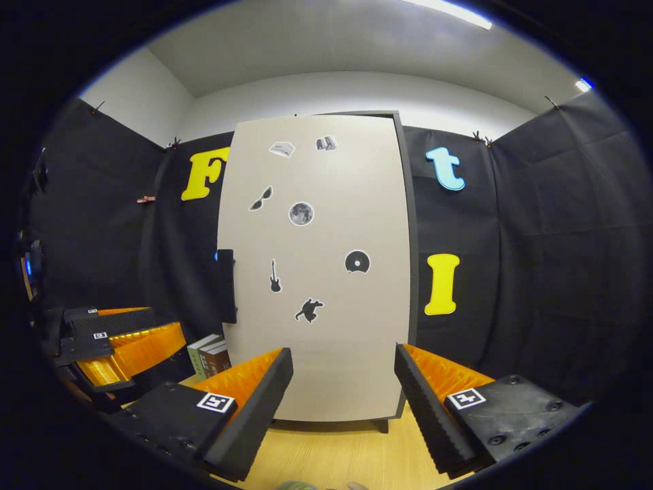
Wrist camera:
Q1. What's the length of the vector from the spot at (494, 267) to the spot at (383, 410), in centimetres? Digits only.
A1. 93.2

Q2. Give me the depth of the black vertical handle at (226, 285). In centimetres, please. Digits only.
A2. 38.1

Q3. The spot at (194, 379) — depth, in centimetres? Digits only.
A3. 66.6

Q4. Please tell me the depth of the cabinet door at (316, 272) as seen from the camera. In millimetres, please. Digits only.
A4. 412

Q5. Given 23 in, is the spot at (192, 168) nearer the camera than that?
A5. no

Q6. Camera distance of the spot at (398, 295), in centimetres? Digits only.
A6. 37.8

